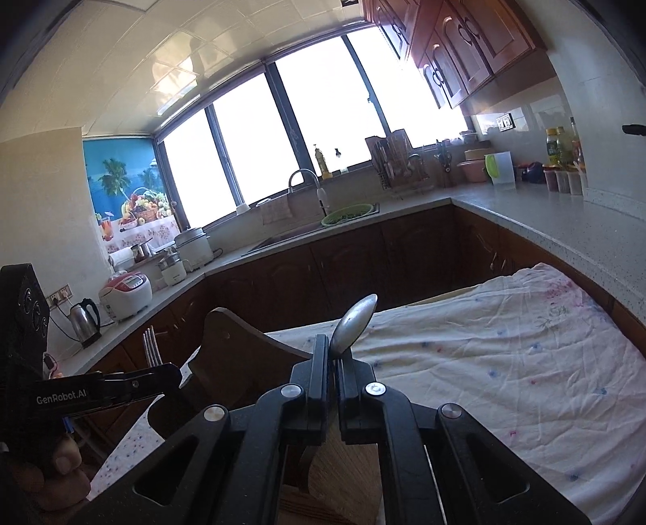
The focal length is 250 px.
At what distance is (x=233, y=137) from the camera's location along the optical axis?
175.4 cm

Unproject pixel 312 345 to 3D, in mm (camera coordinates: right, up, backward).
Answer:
(-26, -110, -397)

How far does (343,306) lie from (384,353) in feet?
3.201

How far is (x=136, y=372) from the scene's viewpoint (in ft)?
0.400

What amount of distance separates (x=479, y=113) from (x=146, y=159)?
2.788 m

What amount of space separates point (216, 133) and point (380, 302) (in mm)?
1921

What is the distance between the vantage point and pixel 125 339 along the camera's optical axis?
791mm

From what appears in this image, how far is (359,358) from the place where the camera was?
0.330m

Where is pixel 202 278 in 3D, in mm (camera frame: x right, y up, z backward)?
(-758, -3, -1372)

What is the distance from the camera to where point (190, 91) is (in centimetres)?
146.1

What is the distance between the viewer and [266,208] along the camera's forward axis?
172.5 centimetres

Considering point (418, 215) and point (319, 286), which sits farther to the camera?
point (319, 286)

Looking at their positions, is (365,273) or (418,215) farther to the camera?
(365,273)

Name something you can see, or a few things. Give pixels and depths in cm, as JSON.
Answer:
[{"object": "metal spoon", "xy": [355, 324], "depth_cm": 11.0}]

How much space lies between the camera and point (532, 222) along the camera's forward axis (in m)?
0.406

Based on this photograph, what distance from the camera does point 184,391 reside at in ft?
0.515

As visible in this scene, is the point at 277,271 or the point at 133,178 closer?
the point at 277,271

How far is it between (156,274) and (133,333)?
2.656 ft
